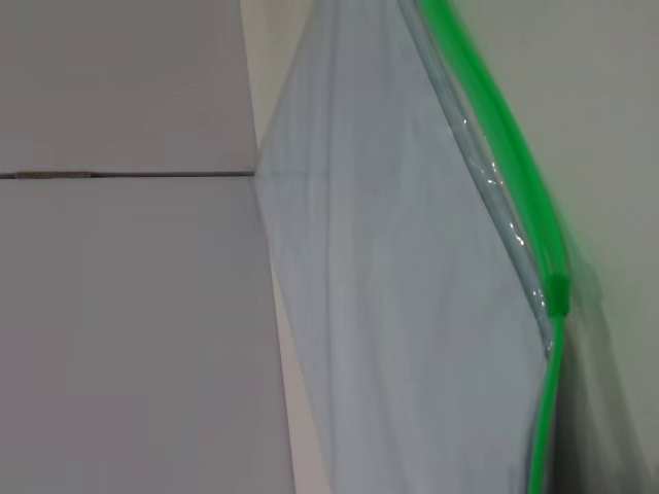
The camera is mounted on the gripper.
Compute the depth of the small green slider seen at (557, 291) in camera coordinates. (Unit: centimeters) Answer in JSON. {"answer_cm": 19.8}
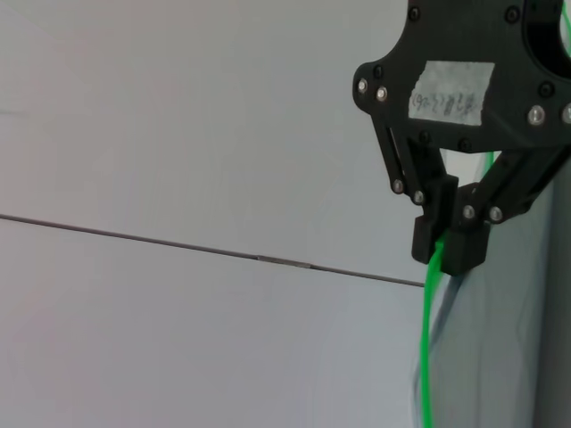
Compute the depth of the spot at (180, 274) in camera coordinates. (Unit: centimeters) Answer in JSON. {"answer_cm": 44.0}
